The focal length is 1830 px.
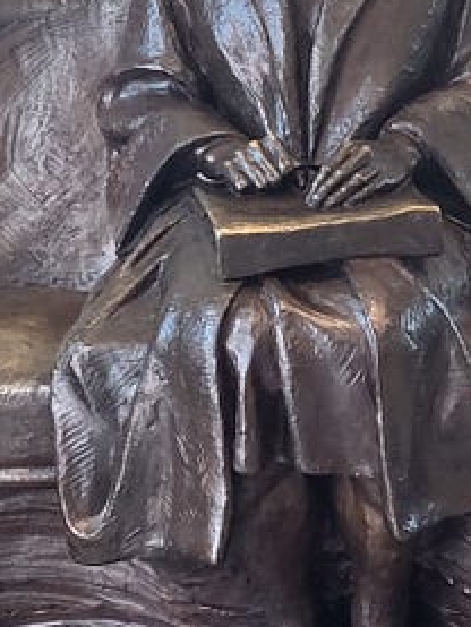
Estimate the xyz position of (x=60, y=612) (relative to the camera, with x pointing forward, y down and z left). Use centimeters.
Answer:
(233, 38, 22)

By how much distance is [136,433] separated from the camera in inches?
80.6

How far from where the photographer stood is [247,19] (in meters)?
2.27

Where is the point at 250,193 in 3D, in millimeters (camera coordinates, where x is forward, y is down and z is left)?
(2129, -140, -17)

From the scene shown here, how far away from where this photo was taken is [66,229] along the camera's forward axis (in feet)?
8.59

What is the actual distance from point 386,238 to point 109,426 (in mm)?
379

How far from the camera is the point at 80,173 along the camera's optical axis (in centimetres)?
262

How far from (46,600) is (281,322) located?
60 centimetres

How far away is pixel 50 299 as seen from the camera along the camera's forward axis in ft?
8.13

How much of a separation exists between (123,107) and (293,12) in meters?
0.26

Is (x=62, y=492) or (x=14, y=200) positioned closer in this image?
(x=62, y=492)

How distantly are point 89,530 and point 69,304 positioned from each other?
0.46 m

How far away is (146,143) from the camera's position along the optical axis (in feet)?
7.44

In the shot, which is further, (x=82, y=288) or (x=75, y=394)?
(x=82, y=288)

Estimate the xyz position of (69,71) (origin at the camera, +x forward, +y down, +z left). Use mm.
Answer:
(2617, -348, 239)

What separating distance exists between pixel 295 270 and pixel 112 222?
0.37 m

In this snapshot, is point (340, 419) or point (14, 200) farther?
point (14, 200)

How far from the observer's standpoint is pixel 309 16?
7.43ft

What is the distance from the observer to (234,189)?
2134 millimetres

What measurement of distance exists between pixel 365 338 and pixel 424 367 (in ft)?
0.29

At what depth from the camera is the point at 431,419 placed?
1995 millimetres
